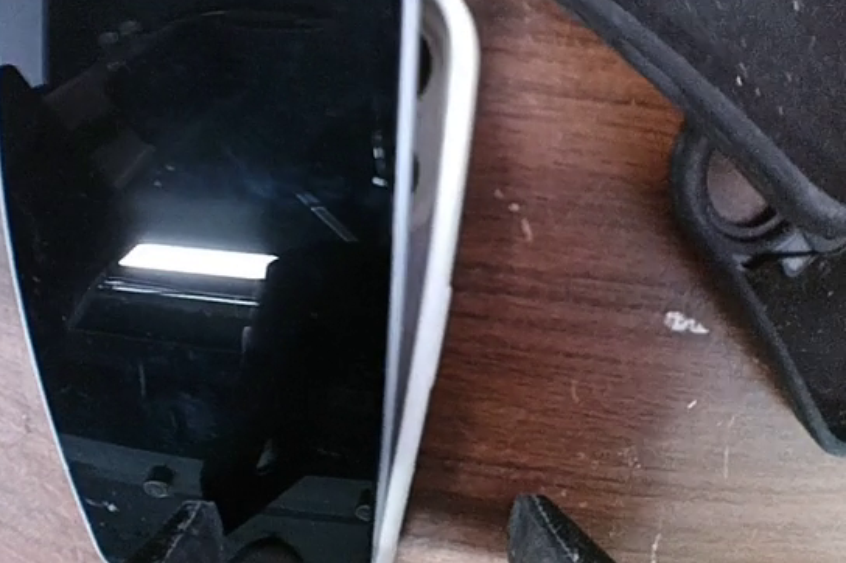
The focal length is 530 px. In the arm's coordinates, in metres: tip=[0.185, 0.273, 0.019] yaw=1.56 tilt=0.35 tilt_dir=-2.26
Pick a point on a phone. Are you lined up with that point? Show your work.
Phone: pixel (204, 58)
Where the gripper would land: (364, 530)
Offset right in the image ≈ -0.018 m
Offset up in the image ≈ 0.084 m
Image right, in the arm's axes = (cos(yaw), sin(yaw)) = (cos(1.56), sin(1.56)) = (0.011, 1.000)
Image up, in the arm's axes = (-sin(yaw), cos(yaw)) = (-1.000, 0.011)
Move = offset right * image right + offset up * image up = -0.018 * (0.011, 1.000) + 0.084 * (-1.000, 0.011) = (-0.084, -0.017) m
New position = tip + move = (0.185, 0.273) + (-0.084, -0.017) = (0.101, 0.256) m
Length of the move = sqrt((-0.084)^2 + (-0.017)^2) = 0.086 m
Lined up (within 0.02 m)? 0.086 >= 0.02, so no
